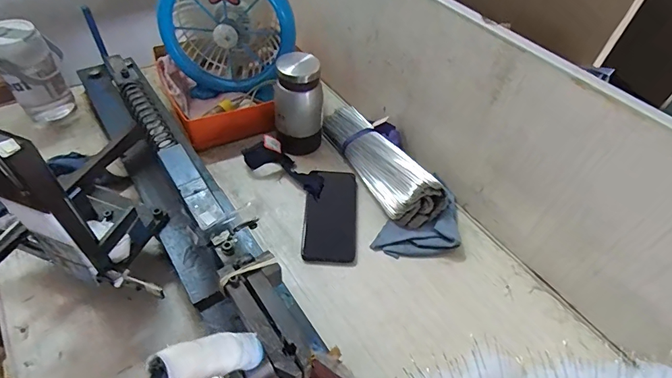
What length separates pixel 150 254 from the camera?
549 millimetres

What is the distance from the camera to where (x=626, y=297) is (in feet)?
1.52

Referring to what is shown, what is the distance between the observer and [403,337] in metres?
0.50

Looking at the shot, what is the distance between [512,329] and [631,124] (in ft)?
0.92

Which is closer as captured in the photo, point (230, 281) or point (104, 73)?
point (230, 281)

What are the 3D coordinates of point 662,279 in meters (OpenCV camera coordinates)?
(0.349, 0.097, 0.425)

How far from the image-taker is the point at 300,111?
0.63 metres

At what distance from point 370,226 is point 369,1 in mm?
359

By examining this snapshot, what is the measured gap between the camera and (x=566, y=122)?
1.490ft

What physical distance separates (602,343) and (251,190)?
0.53 meters

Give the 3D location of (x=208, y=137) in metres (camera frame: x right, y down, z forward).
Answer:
(-0.216, -0.087, 0.672)

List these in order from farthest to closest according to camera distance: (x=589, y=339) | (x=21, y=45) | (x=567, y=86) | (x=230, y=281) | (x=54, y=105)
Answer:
(x=54, y=105) > (x=21, y=45) > (x=589, y=339) > (x=567, y=86) > (x=230, y=281)

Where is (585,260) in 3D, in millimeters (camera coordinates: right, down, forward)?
(309, 89, 493)

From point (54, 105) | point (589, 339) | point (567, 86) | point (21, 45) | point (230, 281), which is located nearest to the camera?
point (230, 281)

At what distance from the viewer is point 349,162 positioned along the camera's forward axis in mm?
666

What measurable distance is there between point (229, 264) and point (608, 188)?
412 millimetres

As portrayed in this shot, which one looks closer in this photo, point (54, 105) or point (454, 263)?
point (454, 263)

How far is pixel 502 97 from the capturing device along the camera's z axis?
51.1 centimetres

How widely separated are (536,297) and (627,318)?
0.340 ft

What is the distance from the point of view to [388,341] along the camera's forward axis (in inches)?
19.57

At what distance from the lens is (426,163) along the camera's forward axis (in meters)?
0.69

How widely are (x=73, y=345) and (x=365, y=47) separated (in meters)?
0.59

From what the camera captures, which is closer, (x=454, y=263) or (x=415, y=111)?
(x=454, y=263)
